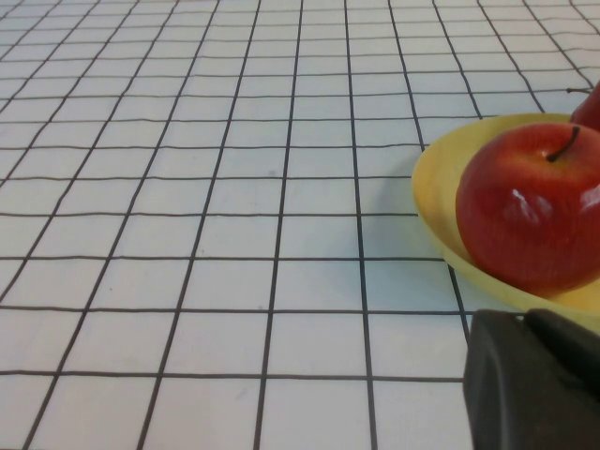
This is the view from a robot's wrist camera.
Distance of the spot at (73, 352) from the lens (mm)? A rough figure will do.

Looks like 278 millimeters.

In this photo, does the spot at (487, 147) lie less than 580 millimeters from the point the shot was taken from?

Yes.

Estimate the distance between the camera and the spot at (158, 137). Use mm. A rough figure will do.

I'd say 431 millimeters.

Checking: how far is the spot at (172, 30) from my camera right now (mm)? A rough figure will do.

Roughly 599 millimeters from the viewpoint.

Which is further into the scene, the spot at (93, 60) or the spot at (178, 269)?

The spot at (93, 60) lies farther out.

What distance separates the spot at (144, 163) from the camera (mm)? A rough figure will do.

It's about 405 millimeters away.

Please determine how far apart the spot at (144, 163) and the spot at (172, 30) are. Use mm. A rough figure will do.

Around 254 millimeters, point to point.

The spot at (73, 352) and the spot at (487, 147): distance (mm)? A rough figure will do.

Roughly 225 millimeters in a straight line.

